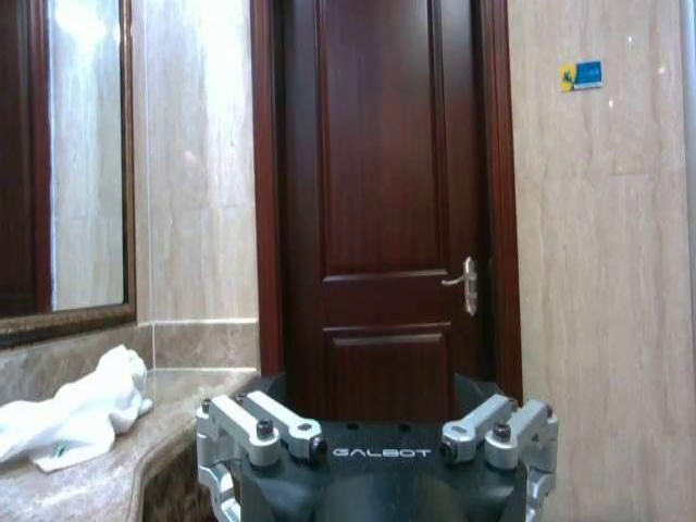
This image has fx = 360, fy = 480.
1. Estimate the true distance between the surface at column 387, row 351 and the towel at column 77, row 419. Use centimeters.
86.0
2. Is the surface at column 658, row 98 in front of the towel at column 77, row 419, as seen from the camera? Reply YES or NO.
NO
3. Give me the depth of the surface at column 189, row 63. Use centimeters.
122.0
4. Report the depth value at the surface at column 369, row 104. Use centimeters.
125.2
